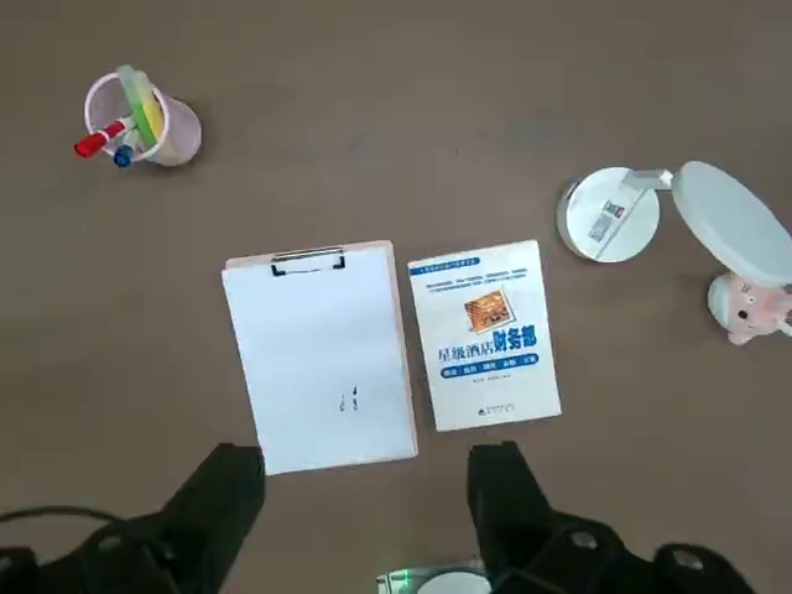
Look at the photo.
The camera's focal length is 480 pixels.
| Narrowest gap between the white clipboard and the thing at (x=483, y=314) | 18 millimetres |
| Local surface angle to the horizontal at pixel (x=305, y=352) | 2 deg |
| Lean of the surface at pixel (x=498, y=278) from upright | 89 deg |
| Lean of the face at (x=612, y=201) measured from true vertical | 86 deg |
